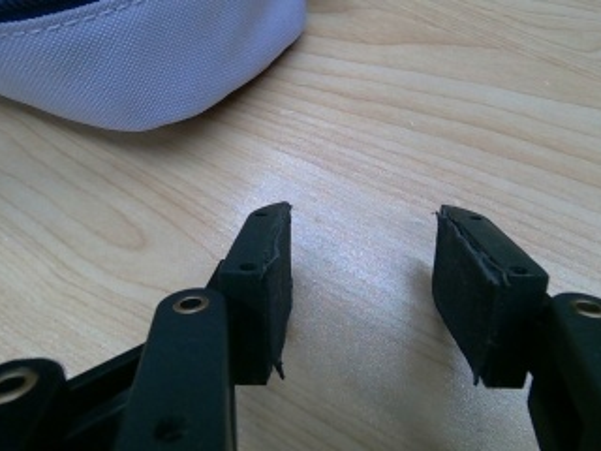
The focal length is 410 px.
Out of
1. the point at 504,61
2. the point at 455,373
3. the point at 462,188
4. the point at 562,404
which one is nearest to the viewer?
the point at 562,404

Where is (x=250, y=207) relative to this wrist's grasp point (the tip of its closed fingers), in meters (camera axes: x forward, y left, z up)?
(0.012, 0.032, 0.012)

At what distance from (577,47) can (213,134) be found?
0.472ft

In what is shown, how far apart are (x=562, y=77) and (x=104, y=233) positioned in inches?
6.51

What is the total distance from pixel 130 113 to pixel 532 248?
0.388ft

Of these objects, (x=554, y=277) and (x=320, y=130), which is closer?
(x=554, y=277)

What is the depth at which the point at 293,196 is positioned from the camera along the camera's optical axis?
124 millimetres

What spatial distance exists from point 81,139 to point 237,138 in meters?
0.052

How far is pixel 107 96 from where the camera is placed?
11.0 centimetres

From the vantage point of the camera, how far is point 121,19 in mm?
98

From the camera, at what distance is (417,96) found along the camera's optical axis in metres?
0.142

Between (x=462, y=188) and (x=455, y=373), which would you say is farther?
(x=462, y=188)

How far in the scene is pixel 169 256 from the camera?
0.117 metres

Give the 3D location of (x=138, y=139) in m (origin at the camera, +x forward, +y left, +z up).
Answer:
(0.139, 0.054, 0.028)

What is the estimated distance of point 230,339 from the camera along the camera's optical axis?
2.63 inches

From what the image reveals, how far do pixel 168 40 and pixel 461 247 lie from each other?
0.291 feet

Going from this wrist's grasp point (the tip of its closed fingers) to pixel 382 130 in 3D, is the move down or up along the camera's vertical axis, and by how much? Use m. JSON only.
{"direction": "up", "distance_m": 0.038}

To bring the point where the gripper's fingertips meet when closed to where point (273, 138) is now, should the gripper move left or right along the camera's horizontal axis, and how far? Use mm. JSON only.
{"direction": "left", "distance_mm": 26}

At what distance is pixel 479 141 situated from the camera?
13.1 centimetres

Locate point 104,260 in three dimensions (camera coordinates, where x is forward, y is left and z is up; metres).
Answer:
(0.117, 0.054, -0.010)

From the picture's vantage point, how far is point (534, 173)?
4.85 inches

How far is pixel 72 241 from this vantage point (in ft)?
0.397

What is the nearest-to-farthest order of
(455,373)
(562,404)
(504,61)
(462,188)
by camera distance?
(562,404) → (455,373) → (462,188) → (504,61)

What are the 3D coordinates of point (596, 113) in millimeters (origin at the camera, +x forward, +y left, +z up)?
(135, -103, 39)

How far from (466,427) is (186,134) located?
118mm

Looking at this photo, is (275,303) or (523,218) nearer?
(275,303)

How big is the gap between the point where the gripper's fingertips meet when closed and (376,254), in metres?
0.005
